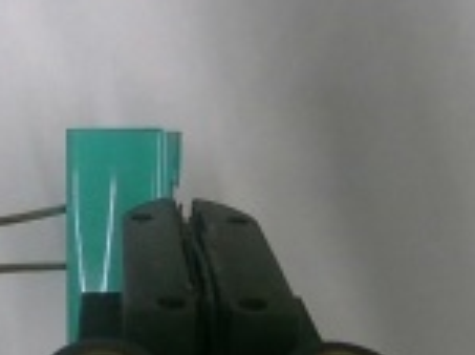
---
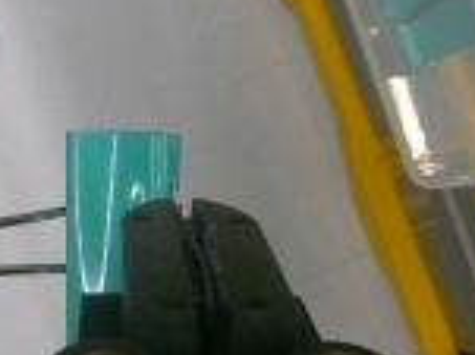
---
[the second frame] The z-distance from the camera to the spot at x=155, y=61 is 391mm.
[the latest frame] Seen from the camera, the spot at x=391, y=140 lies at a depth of 387mm.
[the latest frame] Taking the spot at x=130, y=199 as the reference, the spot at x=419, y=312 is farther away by 270mm.
